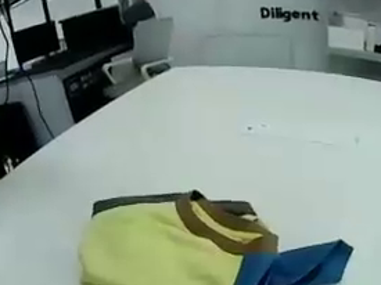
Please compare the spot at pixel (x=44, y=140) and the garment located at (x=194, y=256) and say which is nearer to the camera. the garment located at (x=194, y=256)
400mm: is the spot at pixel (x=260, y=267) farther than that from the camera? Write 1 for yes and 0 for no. 0
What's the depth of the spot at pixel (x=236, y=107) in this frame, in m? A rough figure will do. 0.75m
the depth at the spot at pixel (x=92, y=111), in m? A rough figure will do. 2.36m
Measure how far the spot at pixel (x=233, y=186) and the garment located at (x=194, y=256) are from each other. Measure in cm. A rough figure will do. 19cm
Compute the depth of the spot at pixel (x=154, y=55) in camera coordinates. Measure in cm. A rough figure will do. 232cm
